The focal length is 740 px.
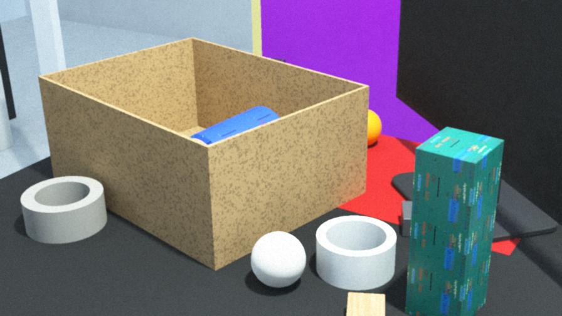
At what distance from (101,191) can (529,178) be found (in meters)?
0.573

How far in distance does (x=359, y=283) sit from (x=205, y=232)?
0.656 feet

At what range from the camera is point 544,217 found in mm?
1031

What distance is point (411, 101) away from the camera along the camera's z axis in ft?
4.039

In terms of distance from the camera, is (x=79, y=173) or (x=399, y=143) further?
(x=399, y=143)

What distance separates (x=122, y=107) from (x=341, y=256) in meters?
0.539

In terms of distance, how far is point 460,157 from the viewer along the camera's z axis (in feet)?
2.443

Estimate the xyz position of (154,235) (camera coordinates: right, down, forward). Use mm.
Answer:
(-174, 106, 1024)

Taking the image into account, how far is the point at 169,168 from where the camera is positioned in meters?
0.944

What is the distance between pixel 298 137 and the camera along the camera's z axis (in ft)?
3.227

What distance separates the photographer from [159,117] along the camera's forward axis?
131.5cm

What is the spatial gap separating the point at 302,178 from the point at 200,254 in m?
0.174

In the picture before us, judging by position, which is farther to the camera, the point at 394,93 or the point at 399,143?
the point at 394,93

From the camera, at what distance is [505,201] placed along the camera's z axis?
1.077m

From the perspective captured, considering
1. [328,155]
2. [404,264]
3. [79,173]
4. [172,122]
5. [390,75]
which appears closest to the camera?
[404,264]

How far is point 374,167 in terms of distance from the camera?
1213 millimetres

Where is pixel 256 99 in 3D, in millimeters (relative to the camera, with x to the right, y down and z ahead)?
(-40, -98, 1242)
